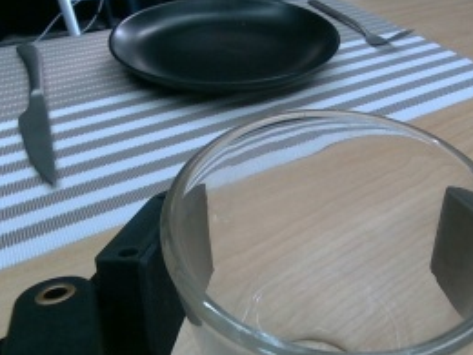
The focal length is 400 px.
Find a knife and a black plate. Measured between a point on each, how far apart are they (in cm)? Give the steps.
Knife: pixel (35, 119), depth ≈ 29.5 cm
Black plate: pixel (201, 44), depth ≈ 39.4 cm
Offset across the image ≈ 14.1 cm
Depth offset = 39.4 - 29.5 = 9.9 cm
Total distance = sqrt(offset across the image^2 + depth offset^2) = sqrt(14.1^2 + 9.9^2) = 17.2 cm
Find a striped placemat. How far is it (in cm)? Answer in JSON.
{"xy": [131, 126], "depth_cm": 30.0}
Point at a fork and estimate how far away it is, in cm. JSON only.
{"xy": [375, 40], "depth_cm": 43.5}
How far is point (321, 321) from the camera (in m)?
0.17
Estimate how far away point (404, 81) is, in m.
0.37
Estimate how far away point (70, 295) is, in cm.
6.7
